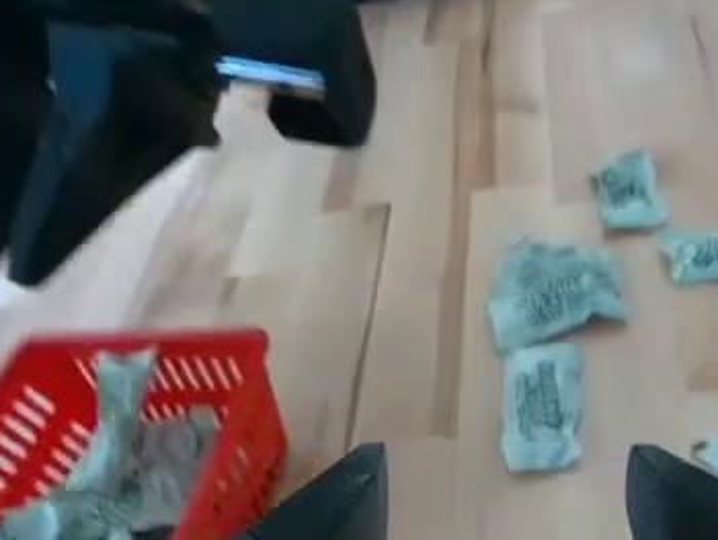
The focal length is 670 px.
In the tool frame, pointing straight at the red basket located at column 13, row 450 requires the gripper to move down.
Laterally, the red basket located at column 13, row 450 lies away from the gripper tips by 17.7 centimetres to the left.
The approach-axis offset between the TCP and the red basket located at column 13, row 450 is 12.7 centimetres.
